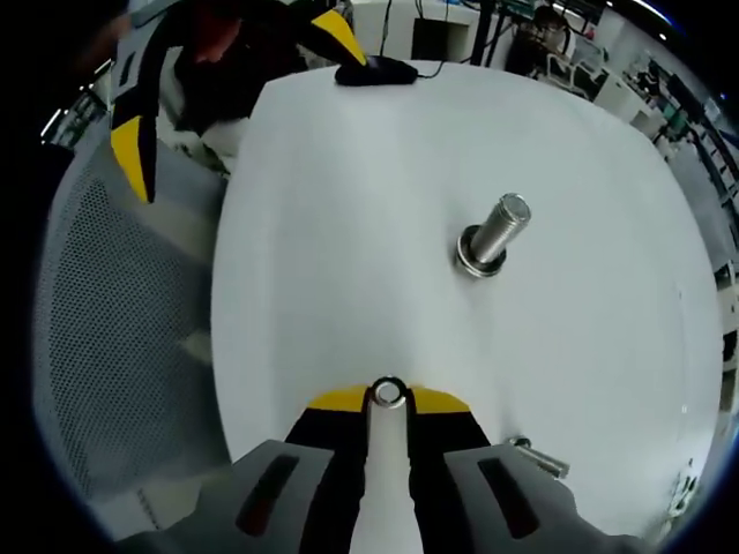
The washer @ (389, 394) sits 12.5 cm from the camera.
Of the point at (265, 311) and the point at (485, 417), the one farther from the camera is the point at (265, 311).
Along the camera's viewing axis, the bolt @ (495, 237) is 12.2 cm out.
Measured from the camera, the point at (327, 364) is 14.7 cm away.
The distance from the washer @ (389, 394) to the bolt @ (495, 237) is 10.4 cm.
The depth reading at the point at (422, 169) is 19.5 cm.
